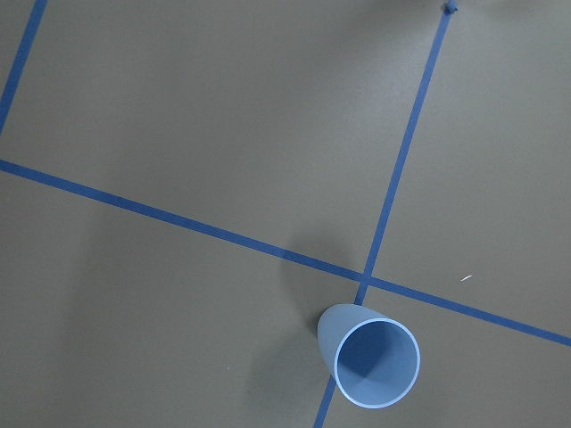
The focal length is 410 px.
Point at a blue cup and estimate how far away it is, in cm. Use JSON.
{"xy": [369, 351], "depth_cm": 43.0}
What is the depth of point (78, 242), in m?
0.407
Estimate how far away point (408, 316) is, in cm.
47.4
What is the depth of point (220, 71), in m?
0.427
